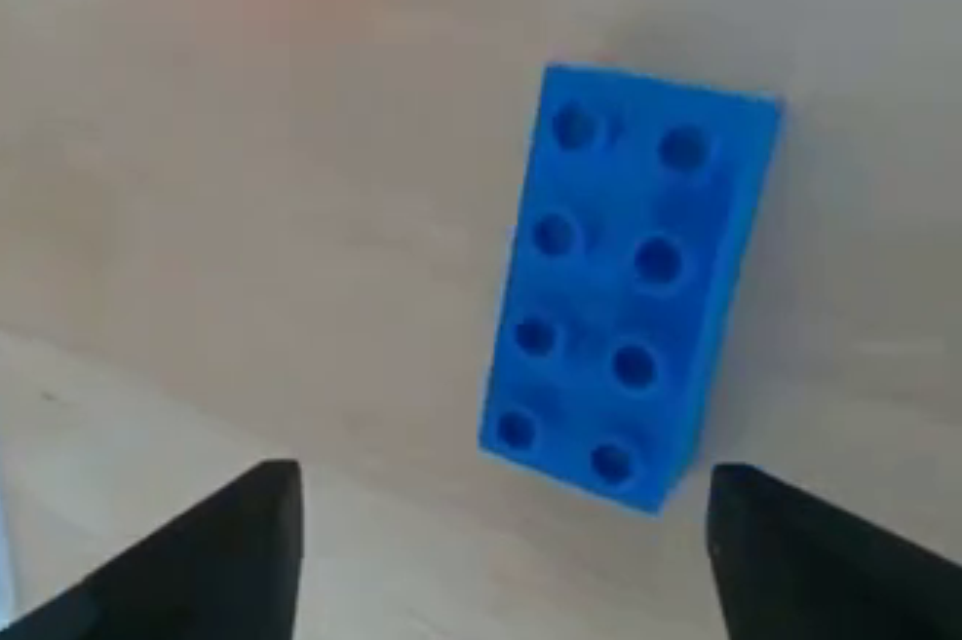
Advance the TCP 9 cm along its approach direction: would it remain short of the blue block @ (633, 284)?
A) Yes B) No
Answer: B
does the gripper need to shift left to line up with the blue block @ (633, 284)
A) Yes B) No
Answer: B
